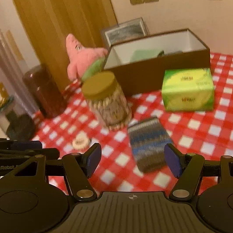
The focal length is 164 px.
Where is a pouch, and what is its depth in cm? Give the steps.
Location: (147, 144)
Edges: (132, 152), (170, 137)
Apparent size = √((170 − 132)² + (152 − 137)²) = 41 px
True size ≈ 9.6 cm
Depth = focal length × true size / apparent size = 164 × 9.6 / 41 = 38.4 cm
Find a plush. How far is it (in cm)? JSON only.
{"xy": [81, 55], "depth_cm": 63.8}
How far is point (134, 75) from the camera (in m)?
0.50
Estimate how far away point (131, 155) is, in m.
0.37
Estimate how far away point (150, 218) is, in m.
0.04
